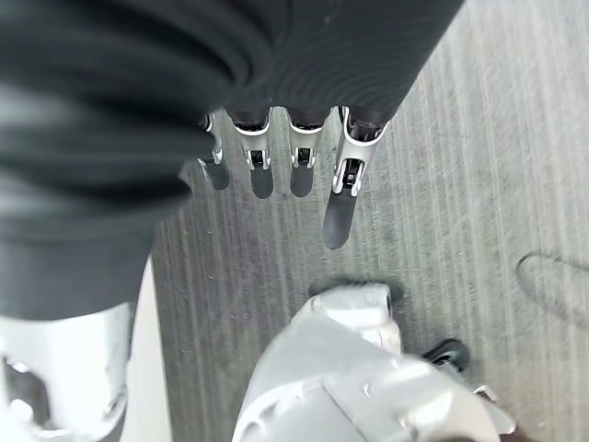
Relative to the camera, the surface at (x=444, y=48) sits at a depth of five hundred forty-two millimetres.
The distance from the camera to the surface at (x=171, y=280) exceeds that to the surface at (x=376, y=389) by four hundred sixty-five millimetres.
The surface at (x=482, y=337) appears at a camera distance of five hundred seventy-one millimetres.
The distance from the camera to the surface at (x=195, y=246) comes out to six hundred forty-nine millimetres.
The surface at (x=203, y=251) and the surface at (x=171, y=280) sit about one hundred three millimetres from each other.
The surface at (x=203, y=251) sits six hundred forty-seven millimetres from the camera.
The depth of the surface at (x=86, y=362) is eighty-four millimetres.
